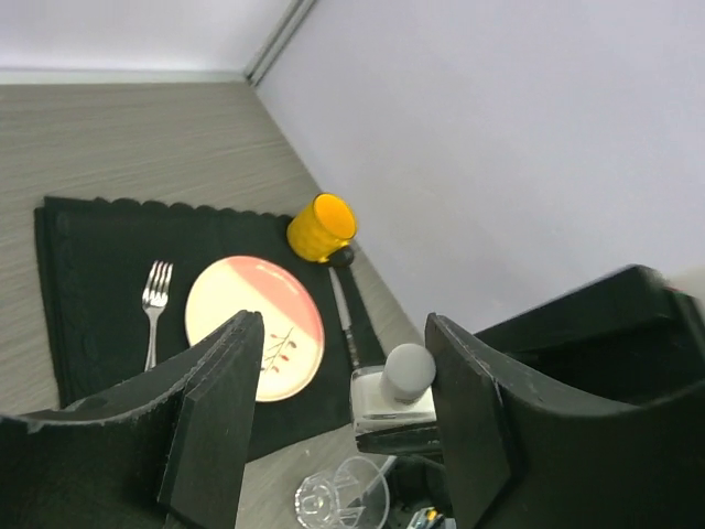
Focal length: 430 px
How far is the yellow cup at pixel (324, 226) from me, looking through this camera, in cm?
Around 66.3 centimeters
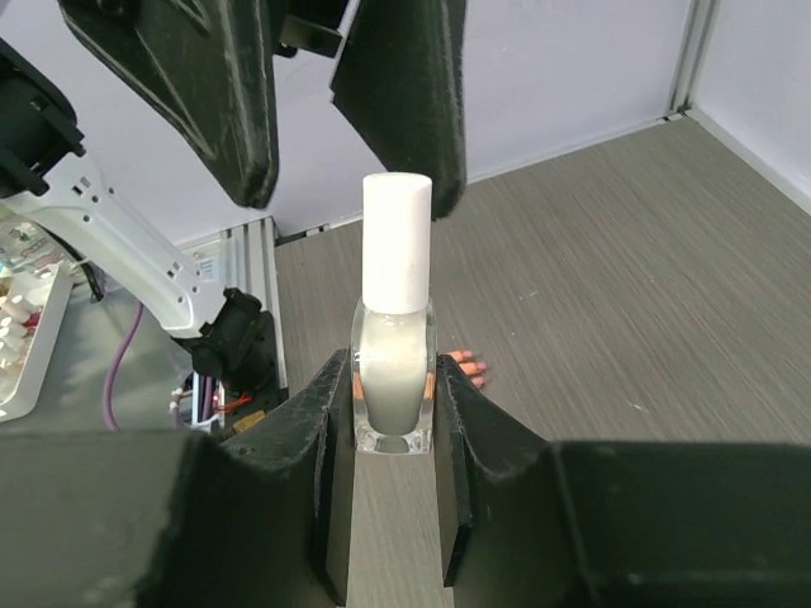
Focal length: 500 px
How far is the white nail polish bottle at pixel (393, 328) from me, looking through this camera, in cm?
Around 11.9 centimeters
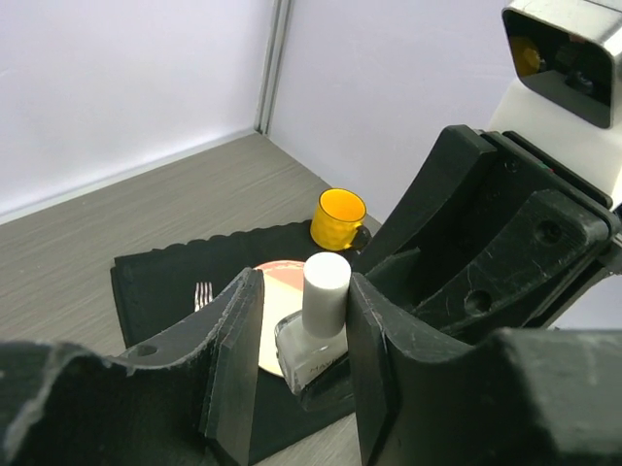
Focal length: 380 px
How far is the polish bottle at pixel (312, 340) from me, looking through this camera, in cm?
Around 14.3 centimeters
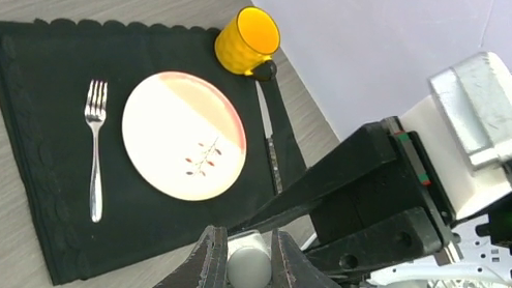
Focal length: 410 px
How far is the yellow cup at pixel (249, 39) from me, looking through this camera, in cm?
Around 66.9 centimeters
